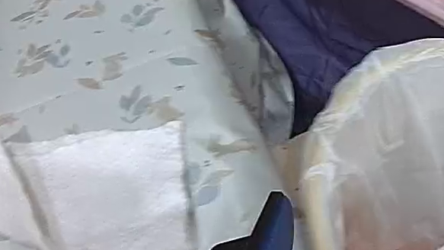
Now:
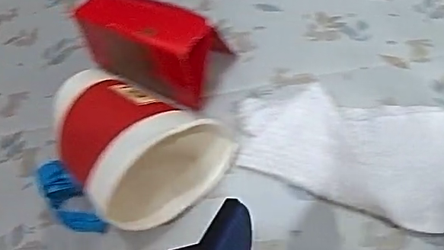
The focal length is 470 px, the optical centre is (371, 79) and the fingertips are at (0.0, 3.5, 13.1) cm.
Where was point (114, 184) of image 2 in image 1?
out of view
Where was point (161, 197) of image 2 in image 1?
out of view
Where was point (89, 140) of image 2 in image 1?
out of view
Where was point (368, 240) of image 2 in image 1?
out of view
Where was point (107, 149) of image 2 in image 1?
out of view
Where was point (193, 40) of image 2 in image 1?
out of view
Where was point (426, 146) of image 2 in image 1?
[97, 173]
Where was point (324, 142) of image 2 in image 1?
out of view
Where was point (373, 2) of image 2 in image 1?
[84, 21]
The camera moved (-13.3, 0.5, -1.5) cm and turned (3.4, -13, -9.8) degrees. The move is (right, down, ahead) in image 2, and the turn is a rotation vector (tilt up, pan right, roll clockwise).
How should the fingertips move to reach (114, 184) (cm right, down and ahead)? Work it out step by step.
Same point in image 1: out of view, so can't triangulate
Depth ≈ 16.9 cm
Right of the camera ≈ -10.6 cm
Down from the camera ≈ 4.3 cm
From the fingertips = (right, down, depth) − fingertips = (-10.6, 4.3, 16.9) − (0.0, 3.5, 13.1) = (-10.6, 0.8, 3.8) cm
If I closed now, would that point be between the fingertips? no
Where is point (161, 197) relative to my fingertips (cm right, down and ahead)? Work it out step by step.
Same point in image 1: out of view, so can't triangulate
Depth ≈ 20.9 cm
Right of the camera ≈ -10.4 cm
Down from the camera ≈ 5.8 cm
From the fingertips = (right, down, depth) − fingertips = (-10.4, 5.8, 20.9) − (0.0, 3.5, 13.1) = (-10.4, 2.3, 7.8) cm
If I closed now, would that point be between the fingertips? no
